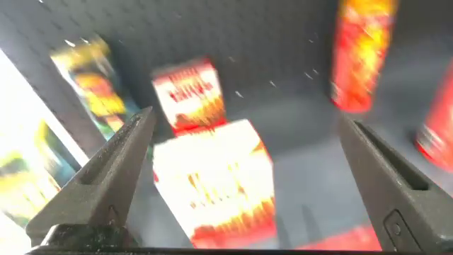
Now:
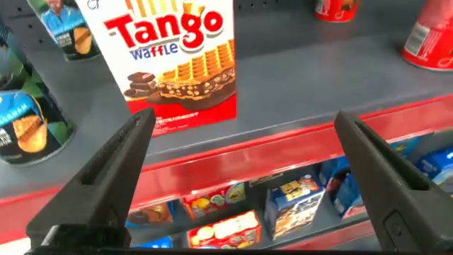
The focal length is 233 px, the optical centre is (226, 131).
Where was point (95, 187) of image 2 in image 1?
on the gripper
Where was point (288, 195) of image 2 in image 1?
out of view
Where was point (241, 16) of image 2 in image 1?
[267, 106]
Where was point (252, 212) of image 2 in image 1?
out of view
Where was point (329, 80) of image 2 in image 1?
[353, 185]
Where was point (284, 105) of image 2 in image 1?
[315, 217]
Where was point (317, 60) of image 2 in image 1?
[340, 160]
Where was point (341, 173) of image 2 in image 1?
hidden
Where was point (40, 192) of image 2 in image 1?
out of view
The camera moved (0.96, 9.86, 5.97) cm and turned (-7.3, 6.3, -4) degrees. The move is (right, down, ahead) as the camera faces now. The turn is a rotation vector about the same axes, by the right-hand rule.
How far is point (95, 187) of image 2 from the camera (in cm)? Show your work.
Same point in image 1: it moves with the camera, so can't triangulate
Depth by eye: about 7.7 cm
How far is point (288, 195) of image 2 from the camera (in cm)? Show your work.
Same point in image 1: out of view, so can't triangulate
Depth by eye: about 42.0 cm
